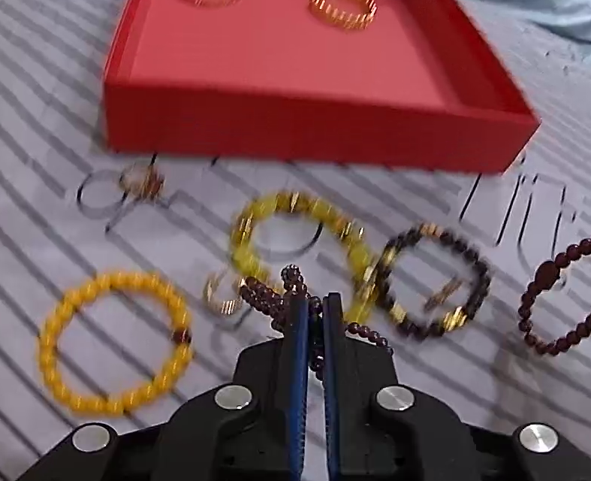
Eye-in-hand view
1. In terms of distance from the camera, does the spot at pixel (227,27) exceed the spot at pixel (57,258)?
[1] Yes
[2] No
[1]
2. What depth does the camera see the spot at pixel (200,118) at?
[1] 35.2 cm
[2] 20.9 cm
[2]
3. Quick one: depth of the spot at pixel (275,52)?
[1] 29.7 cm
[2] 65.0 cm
[1]
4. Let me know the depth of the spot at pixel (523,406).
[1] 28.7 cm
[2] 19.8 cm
[2]
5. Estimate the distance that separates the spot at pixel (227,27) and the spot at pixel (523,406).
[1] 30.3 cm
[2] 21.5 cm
[1]
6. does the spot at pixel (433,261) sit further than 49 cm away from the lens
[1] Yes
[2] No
[2]
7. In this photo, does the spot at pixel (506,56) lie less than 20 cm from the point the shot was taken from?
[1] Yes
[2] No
[2]
